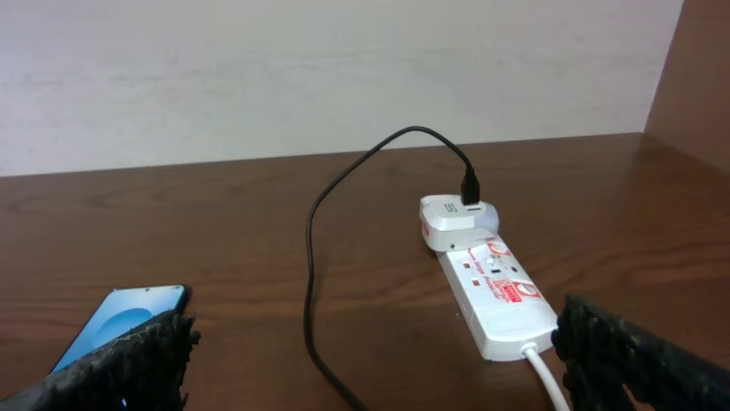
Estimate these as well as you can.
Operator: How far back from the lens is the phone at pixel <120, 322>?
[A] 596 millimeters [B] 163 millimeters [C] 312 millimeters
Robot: [C]
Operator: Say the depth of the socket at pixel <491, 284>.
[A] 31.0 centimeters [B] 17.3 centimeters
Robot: [A]
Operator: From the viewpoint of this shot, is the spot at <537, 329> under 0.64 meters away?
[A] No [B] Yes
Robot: [B]
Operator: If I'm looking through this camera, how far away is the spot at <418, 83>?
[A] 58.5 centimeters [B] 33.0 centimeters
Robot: [A]
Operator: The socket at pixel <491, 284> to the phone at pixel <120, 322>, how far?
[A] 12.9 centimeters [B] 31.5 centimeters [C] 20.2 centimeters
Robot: [B]
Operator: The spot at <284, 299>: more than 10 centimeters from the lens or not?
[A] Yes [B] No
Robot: [A]
